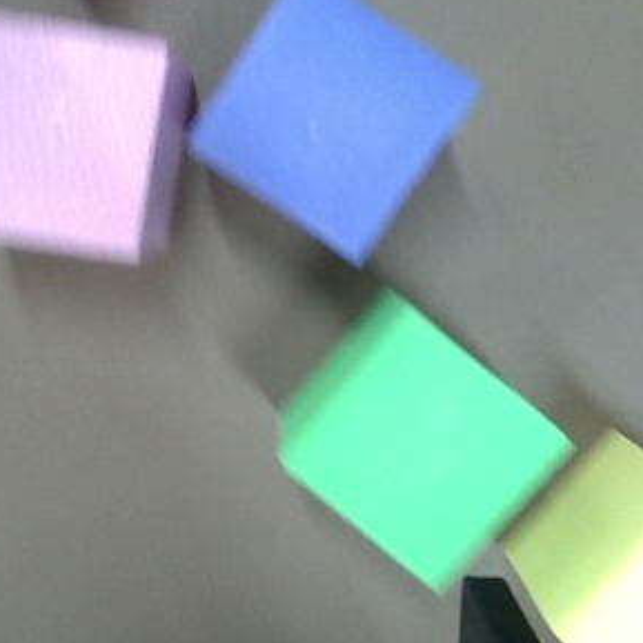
<question>Would the left-right distance between the yellow block at x=641, y=572 and the blue block at x=334, y=110 start shrinking if the yellow block at x=641, y=572 rolled toward the right of the picture?</question>
<answer>no</answer>
<question>Would the yellow block at x=641, y=572 appear on the right or left if this photo were shown mirrored?</question>
<answer>left</answer>
